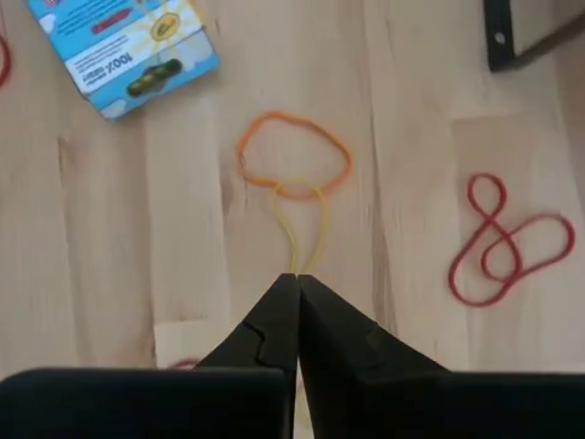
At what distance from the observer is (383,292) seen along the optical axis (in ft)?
0.773

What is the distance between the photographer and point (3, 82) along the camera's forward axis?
21.6 centimetres

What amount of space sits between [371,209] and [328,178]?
0.031 m

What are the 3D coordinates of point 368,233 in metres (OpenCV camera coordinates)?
(0.044, 0.008, 0.235)

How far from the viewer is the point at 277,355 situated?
0.063 meters

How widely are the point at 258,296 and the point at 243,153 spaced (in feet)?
0.276

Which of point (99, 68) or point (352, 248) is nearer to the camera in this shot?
point (99, 68)

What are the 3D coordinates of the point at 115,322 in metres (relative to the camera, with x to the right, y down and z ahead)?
(-0.103, 0.060, 0.222)

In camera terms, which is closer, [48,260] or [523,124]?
[48,260]

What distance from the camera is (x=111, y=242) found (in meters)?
0.222

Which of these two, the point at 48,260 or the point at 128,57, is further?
the point at 48,260

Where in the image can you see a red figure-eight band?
[506,244]

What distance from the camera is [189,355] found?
0.226 meters

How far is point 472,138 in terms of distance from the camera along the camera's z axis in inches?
9.47

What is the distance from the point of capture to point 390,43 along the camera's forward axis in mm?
236

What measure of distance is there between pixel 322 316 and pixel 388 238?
6.53 inches

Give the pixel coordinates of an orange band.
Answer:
[293,154]

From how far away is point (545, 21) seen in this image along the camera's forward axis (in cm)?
24.4

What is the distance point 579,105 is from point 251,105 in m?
0.196
